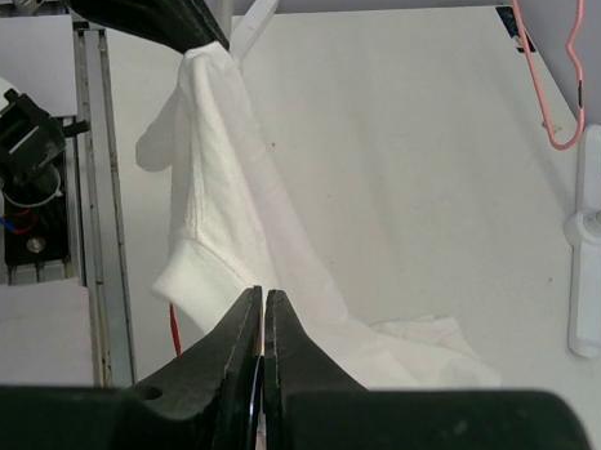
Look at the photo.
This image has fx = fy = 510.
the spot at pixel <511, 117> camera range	79.1 cm
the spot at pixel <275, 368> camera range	8.7 cm
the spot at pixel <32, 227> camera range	57.6 cm
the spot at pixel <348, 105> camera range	75.2 cm
